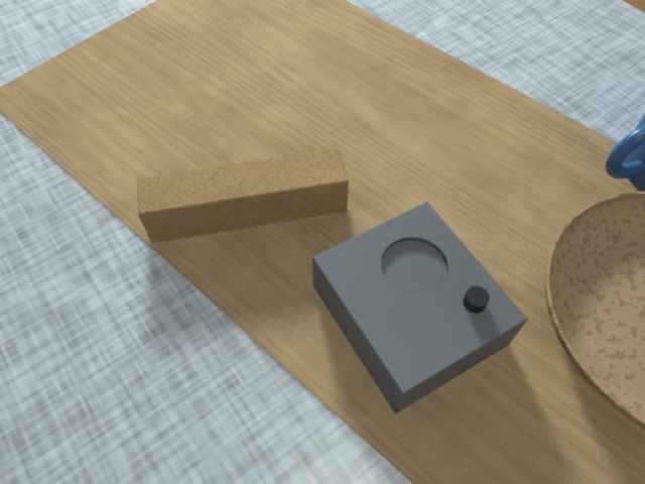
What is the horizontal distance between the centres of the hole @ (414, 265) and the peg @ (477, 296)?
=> 39mm
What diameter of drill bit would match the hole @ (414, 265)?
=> 39mm
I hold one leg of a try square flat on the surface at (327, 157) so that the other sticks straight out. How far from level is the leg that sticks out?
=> 90 degrees
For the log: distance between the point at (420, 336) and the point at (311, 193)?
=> 120mm
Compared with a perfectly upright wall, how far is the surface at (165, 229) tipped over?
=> 0 degrees
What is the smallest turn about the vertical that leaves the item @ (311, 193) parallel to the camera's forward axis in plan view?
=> 79 degrees
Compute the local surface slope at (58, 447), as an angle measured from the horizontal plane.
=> 0 degrees
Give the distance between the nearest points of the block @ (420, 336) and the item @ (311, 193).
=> 40mm
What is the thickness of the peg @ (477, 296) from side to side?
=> 13mm
